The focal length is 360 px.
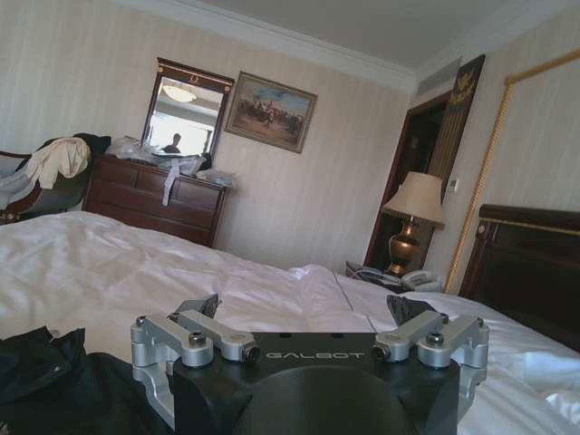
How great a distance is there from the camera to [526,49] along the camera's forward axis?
2094 millimetres

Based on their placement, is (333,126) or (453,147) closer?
(453,147)

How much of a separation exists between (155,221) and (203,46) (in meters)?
1.801

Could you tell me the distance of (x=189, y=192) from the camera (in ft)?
10.288

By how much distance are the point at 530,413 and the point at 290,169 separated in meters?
3.176

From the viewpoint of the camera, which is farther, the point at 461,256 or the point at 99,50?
the point at 99,50

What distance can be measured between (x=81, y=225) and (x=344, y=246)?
2.804m

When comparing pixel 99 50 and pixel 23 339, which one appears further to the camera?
pixel 99 50

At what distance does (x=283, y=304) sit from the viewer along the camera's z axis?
3.896 ft

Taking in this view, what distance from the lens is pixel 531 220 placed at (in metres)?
1.641

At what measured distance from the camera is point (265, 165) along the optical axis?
366.5cm

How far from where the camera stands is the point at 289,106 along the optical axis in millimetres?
3618

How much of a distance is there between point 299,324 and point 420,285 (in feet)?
4.502

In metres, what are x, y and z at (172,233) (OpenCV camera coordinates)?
(-1.003, 0.126, 3.158)

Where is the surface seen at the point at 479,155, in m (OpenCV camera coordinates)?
(1.261, -0.414, 2.284)

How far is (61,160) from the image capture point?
276.3cm

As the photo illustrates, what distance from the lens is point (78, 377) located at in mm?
495

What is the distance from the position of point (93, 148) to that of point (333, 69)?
240.2 cm

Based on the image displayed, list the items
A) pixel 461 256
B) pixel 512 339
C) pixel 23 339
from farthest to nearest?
pixel 461 256 > pixel 512 339 > pixel 23 339

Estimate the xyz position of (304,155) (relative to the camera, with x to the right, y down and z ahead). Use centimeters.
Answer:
(19.4, -66.3, 368.9)

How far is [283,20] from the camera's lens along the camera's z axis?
3.346 m

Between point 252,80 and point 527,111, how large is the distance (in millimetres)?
2458

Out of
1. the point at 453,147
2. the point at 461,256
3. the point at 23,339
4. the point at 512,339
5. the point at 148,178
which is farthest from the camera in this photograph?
the point at 148,178
